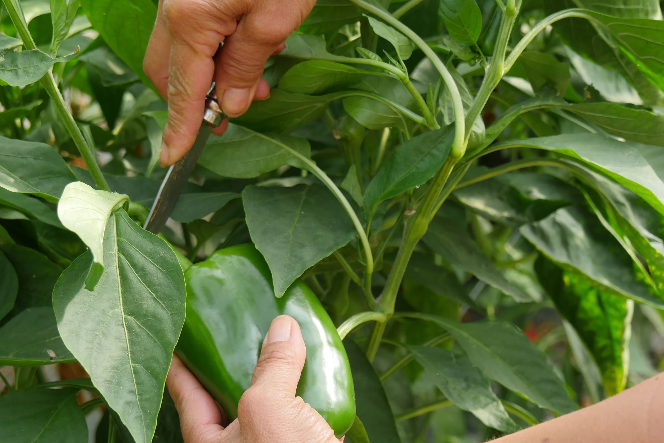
**Question:** What width must the gripper clear to close on the green bell pepper (millimeters)? Roughly is fine.
**Answer:** Roughly 69 mm

**Question:** What's the z-distance of the large green leaf near (x=125, y=321) from the camera (millimeters)? Roughly is fine.
**Answer:** Roughly 365 mm

**Question:** Let me know the depth of the knife. (in millimeters) Roughly is fine.
**Answer:** Roughly 462 mm

**Question:** Distance from the green bell pepper near (x=244, y=327) to the knife near (x=183, y=169) (millimeters)? Roughly is fine.
**Answer:** Roughly 98 mm

